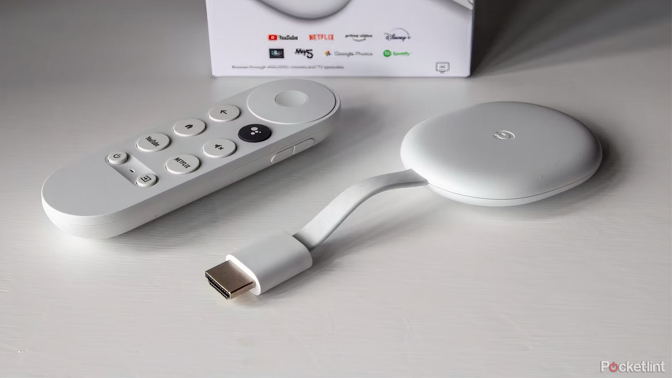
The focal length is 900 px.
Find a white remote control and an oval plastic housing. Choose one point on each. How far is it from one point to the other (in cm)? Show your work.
White remote control: at (187, 158), depth ~ 29.5 cm
Oval plastic housing: at (502, 153), depth ~ 29.7 cm
Difference in the image plane ~ 10.3 cm
Depth difference = 29.7 - 29.5 = 0.2 cm
Straight-line distance = sqrt(difference in the image plane**2 + depth difference**2) = sqrt(10.3**2 + 0.2**2) = 10.3 cm
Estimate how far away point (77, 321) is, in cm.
26.1
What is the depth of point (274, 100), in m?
0.329
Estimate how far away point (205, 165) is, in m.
0.295
